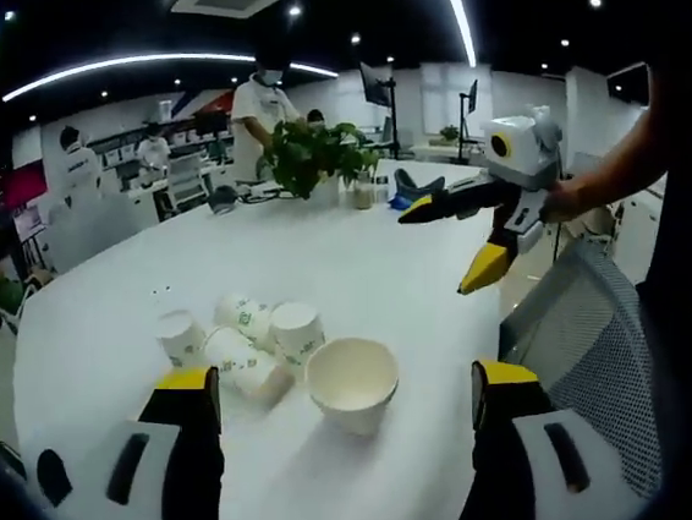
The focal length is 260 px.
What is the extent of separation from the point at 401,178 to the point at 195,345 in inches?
30.40

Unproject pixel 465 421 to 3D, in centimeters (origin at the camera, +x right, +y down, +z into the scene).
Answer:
(12.6, 17.3, 21.4)

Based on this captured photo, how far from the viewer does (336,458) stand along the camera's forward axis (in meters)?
0.196

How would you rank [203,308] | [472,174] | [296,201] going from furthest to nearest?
[472,174] > [296,201] > [203,308]

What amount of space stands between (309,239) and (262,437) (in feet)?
1.638

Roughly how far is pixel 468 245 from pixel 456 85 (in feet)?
18.120

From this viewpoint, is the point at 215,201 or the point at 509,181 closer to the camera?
the point at 509,181

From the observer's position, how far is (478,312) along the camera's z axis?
365 millimetres

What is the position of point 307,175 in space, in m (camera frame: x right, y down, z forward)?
(-0.121, -0.264, 0.776)

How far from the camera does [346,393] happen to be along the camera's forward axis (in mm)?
187

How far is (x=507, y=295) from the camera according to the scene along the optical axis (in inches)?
63.55

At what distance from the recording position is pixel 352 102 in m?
5.002

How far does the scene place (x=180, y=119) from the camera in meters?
3.979

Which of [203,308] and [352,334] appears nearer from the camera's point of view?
[352,334]

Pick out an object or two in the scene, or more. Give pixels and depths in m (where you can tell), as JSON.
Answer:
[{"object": "mesh chair", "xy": [588, 333]}, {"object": "big cup", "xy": [351, 383], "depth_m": 0.196}, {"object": "person", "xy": [258, 105], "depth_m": 1.286}, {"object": "table", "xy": [350, 260], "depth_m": 0.544}, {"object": "plant", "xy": [313, 156], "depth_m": 0.727}]

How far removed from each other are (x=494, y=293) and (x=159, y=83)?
5865 millimetres

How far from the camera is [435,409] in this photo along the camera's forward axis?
235 millimetres

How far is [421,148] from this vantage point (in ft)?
11.506
